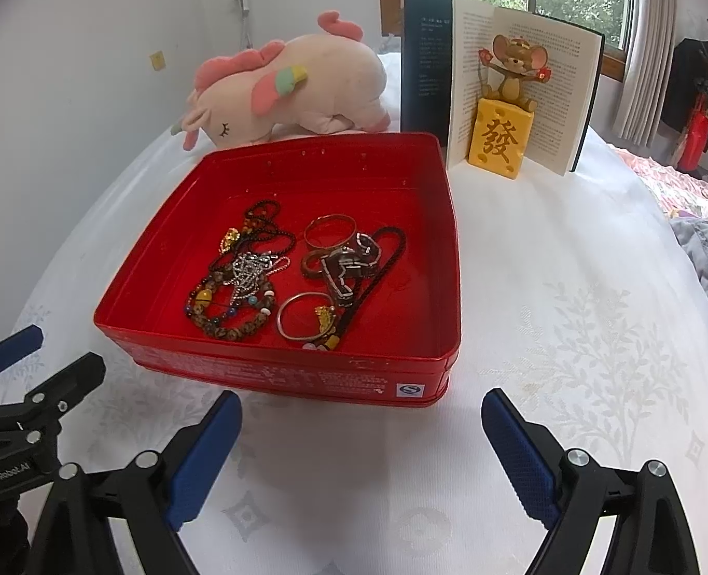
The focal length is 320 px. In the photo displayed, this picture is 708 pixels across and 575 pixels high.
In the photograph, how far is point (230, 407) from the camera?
100mm

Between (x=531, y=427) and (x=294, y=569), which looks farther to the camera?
(x=294, y=569)

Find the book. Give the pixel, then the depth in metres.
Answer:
[564, 88], 0.254 metres

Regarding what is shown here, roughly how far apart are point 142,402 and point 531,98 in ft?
1.588

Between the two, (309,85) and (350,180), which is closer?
(350,180)

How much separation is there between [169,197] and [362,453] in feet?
0.907

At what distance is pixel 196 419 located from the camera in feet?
0.635

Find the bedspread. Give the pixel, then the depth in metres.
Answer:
(569, 313), 0.211 metres

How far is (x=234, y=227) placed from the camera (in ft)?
1.055

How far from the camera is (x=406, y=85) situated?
0.306 meters

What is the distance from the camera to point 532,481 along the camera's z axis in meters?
0.064

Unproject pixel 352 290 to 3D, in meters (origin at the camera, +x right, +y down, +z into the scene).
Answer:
(-0.001, 0.002, 0.243)

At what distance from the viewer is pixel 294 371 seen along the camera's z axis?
0.535 ft

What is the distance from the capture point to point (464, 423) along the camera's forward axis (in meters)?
0.174

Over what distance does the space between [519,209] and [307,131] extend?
332mm

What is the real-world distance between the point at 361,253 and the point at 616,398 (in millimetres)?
226

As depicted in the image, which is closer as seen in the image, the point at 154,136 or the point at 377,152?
the point at 377,152

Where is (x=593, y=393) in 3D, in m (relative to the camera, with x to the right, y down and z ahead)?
(0.168, 0.072, 0.168)

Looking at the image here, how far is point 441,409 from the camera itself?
0.600 feet
